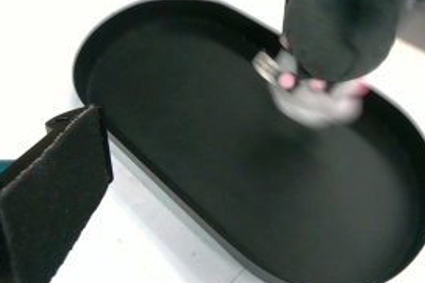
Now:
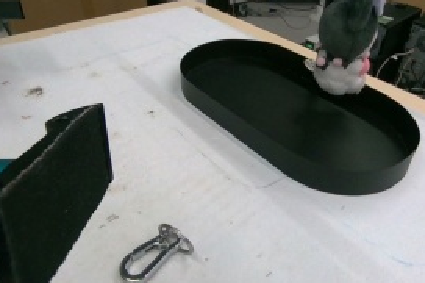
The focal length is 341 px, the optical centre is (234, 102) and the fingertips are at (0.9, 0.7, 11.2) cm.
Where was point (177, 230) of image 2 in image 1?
out of view
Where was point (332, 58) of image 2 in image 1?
[307, 77]
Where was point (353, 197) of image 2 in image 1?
out of view
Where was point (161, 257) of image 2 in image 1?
out of view
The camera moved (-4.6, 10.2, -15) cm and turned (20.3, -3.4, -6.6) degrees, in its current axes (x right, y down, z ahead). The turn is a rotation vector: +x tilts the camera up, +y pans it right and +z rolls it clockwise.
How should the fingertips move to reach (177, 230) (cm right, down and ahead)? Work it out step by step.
Same point in image 1: out of view, so can't triangulate
Estimated depth: about 25.2 cm
Right of the camera = (x - centre x) * depth / focal length = (177 - 234) * 25.2 / 341 = -4.2 cm
Down from the camera = (y - centre y) * depth / focal length = (230 - 102) * 25.2 / 341 = 9.5 cm
From the fingertips = (right, down, depth) - fingertips = (-4.2, 9.5, 25.2) - (0.9, 0.7, 11.2) = (-5.1, 8.8, 14.0) cm
Between the fingers? no
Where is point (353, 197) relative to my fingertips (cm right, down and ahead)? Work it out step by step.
Same point in image 1: out of view, so can't triangulate
Estimated depth: about 29.0 cm
Right of the camera: about 10.3 cm
Down from the camera: about 8.1 cm
From the fingertips = (right, down, depth) - fingertips = (10.3, 8.1, 29.0) - (0.9, 0.7, 11.2) = (9.4, 7.4, 17.8) cm
Between the fingers? no
